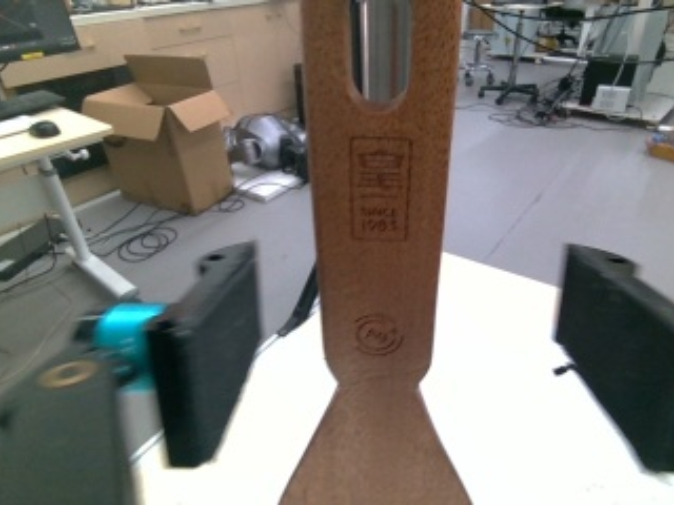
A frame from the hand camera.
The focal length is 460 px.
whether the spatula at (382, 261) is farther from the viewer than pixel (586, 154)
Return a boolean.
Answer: False
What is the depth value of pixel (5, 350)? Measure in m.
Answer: 1.56 m.
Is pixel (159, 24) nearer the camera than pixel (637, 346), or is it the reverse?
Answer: Pixel (637, 346).
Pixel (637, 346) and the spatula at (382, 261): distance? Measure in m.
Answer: 0.05 m.
